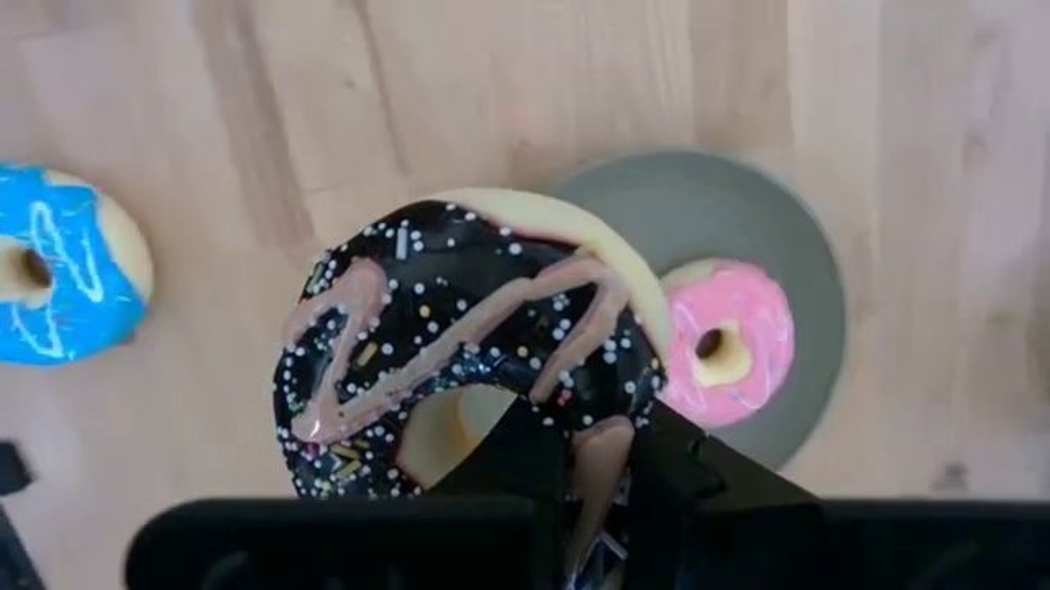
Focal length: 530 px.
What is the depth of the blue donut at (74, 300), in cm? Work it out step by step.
Physical size ≈ 7.6 cm
Opposite edges: (76, 179), (76, 359)
Size in pixels = 359 - 179 = 180 px
Depth = focal length × physical size / size in pixels = 530 × 7.6 / 180 = 22.4 cm
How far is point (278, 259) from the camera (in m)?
0.250
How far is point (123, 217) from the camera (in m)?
0.225
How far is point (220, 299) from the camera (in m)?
0.251
